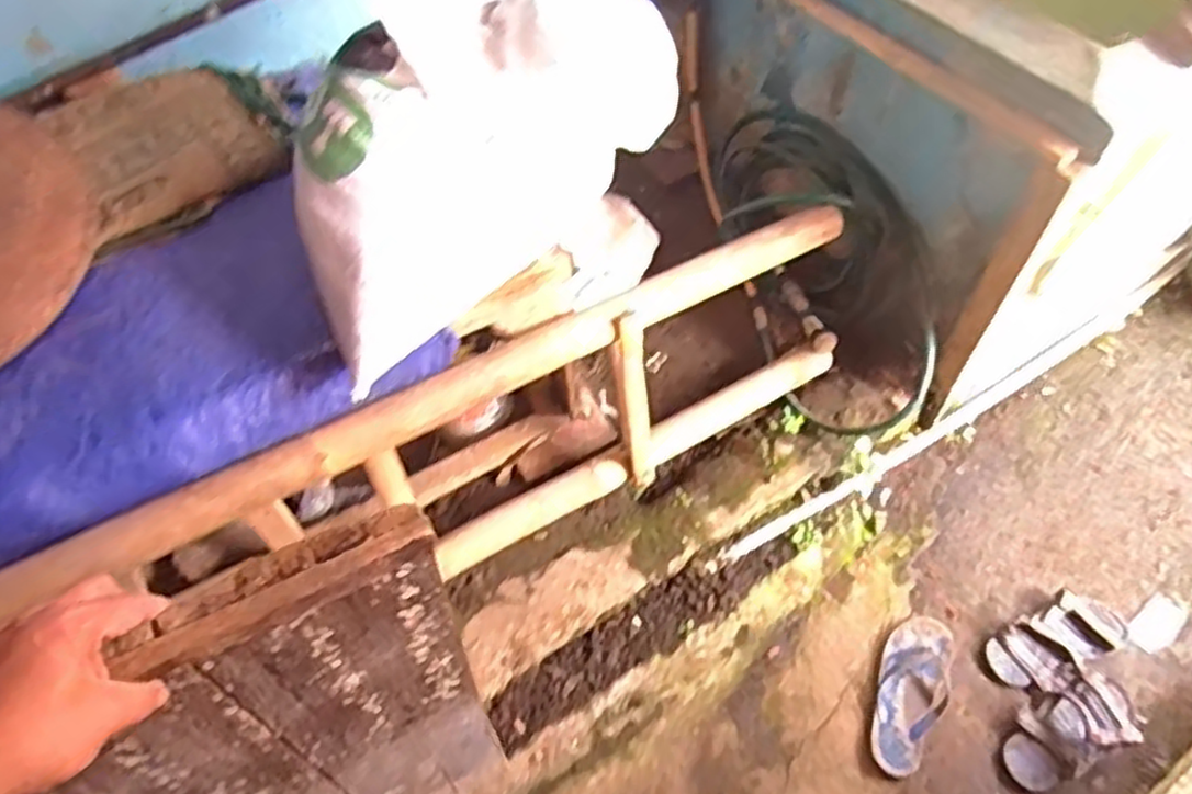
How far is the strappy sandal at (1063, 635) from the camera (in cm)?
141.9
